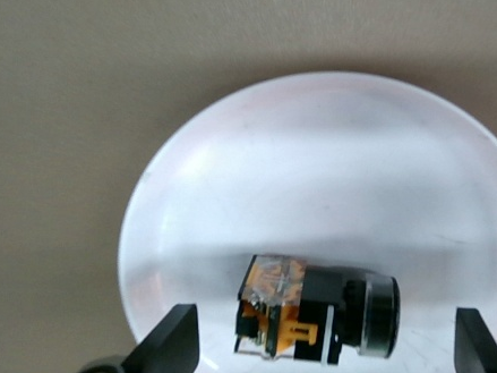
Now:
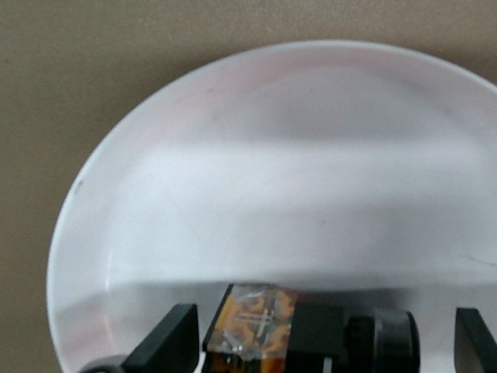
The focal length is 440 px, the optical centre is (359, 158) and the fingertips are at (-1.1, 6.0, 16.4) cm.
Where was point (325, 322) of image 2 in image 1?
[329, 283]
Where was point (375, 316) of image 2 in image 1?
[366, 280]
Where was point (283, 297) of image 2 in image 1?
[296, 265]
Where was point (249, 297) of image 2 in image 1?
[270, 264]
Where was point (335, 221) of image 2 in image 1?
[336, 206]
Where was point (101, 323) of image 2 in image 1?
[155, 282]
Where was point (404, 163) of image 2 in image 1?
[390, 162]
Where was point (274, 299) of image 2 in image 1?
[289, 266]
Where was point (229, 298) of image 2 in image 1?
[254, 265]
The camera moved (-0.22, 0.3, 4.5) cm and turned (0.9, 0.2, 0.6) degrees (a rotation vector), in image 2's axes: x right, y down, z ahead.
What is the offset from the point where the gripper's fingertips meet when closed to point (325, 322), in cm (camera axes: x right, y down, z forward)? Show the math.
Match in image 1: (329, 283)
Lens distortion: small
Without the rotation = (329, 283) rotated by (-0.9, -0.2, -0.6) degrees = (329, 291)
Shift in y = 291 − 322 = -31 px
Pixels from centre = 291 − 158 = 133 px
Depth = (focal length × move down − pixels from centre × move ahead) / shift = (440 × 0.3 − 133 × 4.5) / (-31) = (132 − 598.5) / (-31) = -466.5 / (-31) = 15.0 cm
Right of the camera = (x − centre x) × depth / focal length = (325 − 359) × 15.0 / 440 = -1.2 cm
Down from the camera = (y − centre y) × depth / focal length = (322 − 158) × 15.0 / 440 = 5.6 cm
Offset = (right, down, depth) − fingertips = (-1.2, 5.6, 15.0) − (-1.1, 6.0, 16.4) = (-0.1, -0.4, -1.4) cm
Between the fingers? yes
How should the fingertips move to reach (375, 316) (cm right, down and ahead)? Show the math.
Match in image 1: (366, 280)
Lens distortion: small
Without the rotation = (366, 280) rotated by (-0.9, -0.2, -0.6) degrees = (366, 287)
Shift in y = 287 − 316 = -29 px
Pixels from centre = 287 − 158 = 129 px
Depth = (focal length × move down − pixels from centre × move ahead) / shift = (440 × 0.3 − 129 × 4.5) / (-29) = (132 − 580.5) / (-29) = -448.5 / (-29) = 15.5 cm
Right of the camera = (x − centre x) × depth / focal length = (375 − 359) × 15.5 / 440 = 0.6 cm
Down from the camera = (y − centre y) × depth / focal length = (316 − 158) × 15.5 / 440 = 5.6 cm
Offset = (right, down, depth) − fingertips = (0.6, 5.6, 15.5) − (-1.1, 6.0, 16.4) = (1.7, -0.4, -0.9) cm
Between the fingers? yes
